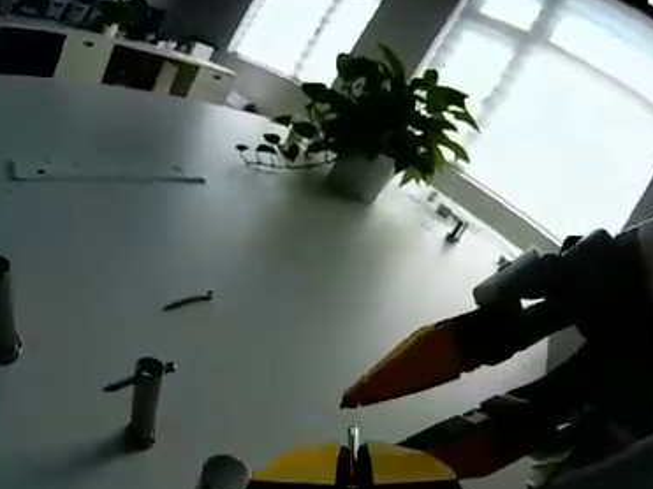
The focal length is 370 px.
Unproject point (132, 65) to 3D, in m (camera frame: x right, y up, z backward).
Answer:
(-1.893, 1.785, -3.005)

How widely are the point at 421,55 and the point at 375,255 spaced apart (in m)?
2.41

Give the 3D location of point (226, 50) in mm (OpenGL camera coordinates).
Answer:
(-1155, 2239, -3757)

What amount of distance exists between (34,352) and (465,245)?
1.05 meters

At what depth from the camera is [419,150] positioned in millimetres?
827

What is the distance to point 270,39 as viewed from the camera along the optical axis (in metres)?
3.45

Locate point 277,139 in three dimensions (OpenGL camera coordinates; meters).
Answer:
(-0.100, 0.213, -0.734)

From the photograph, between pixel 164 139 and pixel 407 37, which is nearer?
pixel 164 139

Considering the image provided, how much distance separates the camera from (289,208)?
607mm

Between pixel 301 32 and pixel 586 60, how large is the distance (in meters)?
2.53

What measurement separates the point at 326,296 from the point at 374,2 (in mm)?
3247

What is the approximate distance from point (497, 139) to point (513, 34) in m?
0.83

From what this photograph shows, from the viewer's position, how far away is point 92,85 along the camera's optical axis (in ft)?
2.50

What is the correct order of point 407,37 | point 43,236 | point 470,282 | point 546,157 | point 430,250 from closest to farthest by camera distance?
point 43,236
point 470,282
point 430,250
point 546,157
point 407,37

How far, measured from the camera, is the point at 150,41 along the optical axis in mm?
2877

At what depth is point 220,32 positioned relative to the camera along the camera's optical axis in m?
3.83

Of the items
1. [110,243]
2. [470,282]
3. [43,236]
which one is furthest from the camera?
[470,282]

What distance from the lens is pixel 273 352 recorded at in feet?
0.96

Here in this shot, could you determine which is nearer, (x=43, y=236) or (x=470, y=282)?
(x=43, y=236)

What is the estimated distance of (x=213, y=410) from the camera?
217 millimetres

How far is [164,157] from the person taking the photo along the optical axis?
0.55 m

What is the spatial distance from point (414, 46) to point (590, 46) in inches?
51.12

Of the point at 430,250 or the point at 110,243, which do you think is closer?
the point at 110,243
